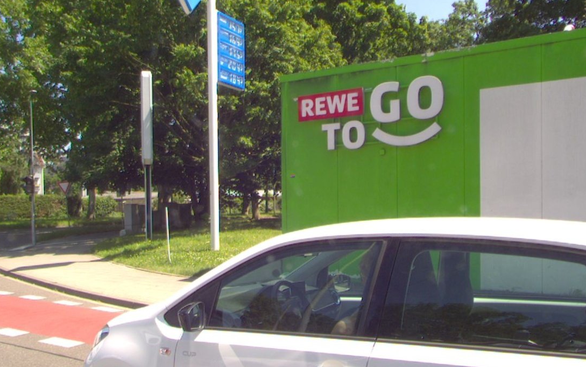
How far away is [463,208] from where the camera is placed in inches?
345

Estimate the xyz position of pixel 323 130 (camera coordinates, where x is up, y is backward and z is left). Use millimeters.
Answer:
(926, -9871, -559)

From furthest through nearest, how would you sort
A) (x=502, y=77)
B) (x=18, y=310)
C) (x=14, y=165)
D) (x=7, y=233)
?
(x=14, y=165)
(x=7, y=233)
(x=502, y=77)
(x=18, y=310)

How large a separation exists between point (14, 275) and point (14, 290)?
268 cm

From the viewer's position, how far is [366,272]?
266cm

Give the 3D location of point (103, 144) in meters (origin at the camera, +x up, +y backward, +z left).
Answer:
(1.60, -21.88, 7.99)

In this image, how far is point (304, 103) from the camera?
10.0 meters

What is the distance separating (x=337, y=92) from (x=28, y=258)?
36.3ft

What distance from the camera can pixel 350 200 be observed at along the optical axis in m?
9.68

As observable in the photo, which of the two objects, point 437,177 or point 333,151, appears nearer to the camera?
point 437,177

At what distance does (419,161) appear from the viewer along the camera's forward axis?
908 centimetres

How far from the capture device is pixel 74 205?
2503 inches

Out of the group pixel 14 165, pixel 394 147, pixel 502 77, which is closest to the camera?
pixel 502 77

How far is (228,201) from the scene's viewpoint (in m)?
30.4

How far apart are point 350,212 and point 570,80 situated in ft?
12.8

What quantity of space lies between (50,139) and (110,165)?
2427 cm

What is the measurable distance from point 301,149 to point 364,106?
4.74 ft

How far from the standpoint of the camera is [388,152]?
9363 millimetres

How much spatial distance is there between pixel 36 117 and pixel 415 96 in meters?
41.7

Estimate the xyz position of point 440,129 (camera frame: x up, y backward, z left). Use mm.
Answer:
(844, -8853, -2395)

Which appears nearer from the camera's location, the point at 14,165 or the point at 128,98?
the point at 128,98

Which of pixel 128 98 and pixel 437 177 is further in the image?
pixel 128 98

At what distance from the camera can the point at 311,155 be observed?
1005 cm
